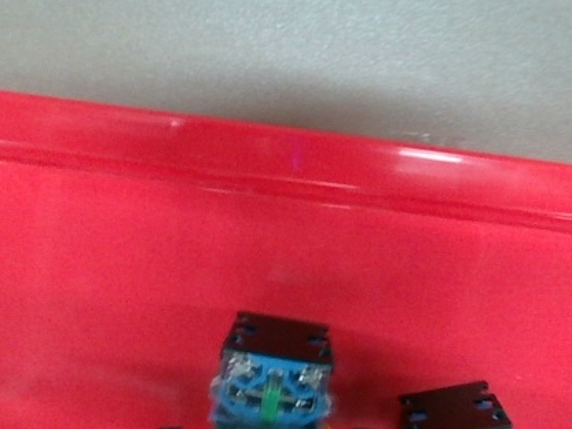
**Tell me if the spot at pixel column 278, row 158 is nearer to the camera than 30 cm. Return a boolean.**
true

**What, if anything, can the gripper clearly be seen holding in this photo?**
Nothing that can be clearly seen

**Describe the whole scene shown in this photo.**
A slightly blurry view shows a bright red, tray-like surface with a raised edge running across the photo, and a plain grey area beyond it. Near the bottom are two small parts with black tops, and the one on the left also has blue, clear and green portions. The part on the right is cut off by the bottom of the photo.

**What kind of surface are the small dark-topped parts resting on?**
A smooth, shiny red surface

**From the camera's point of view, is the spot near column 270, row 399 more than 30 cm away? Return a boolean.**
false

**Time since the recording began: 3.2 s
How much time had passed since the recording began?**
3.2 seconds had passed since the recording began.

